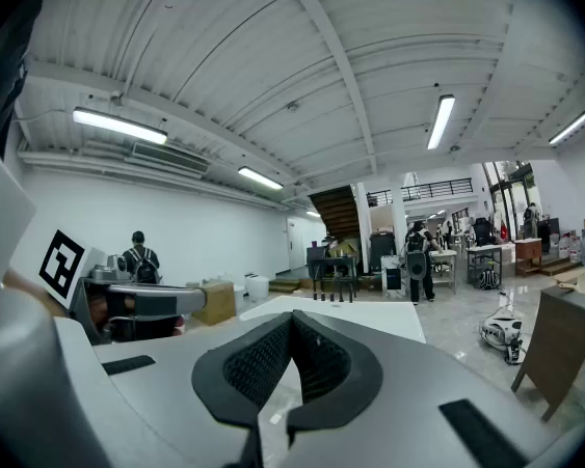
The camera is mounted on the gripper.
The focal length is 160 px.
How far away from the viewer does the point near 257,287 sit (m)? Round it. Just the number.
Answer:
3.6
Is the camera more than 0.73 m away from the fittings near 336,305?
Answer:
Yes
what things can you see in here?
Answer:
there are gripper fingers, a white tabletop, a cardboard box, a few people, a staircase, some tables and ceiling lights.
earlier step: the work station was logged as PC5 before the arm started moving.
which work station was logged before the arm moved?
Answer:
it was PC5
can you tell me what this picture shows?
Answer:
it's a wide view of a big white workshop-like room with people standing around, tables and equipment, seen from just behind a dark gripper.
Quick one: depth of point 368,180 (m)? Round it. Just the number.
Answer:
3.5
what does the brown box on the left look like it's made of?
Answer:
it looks like it's made of cardboard.
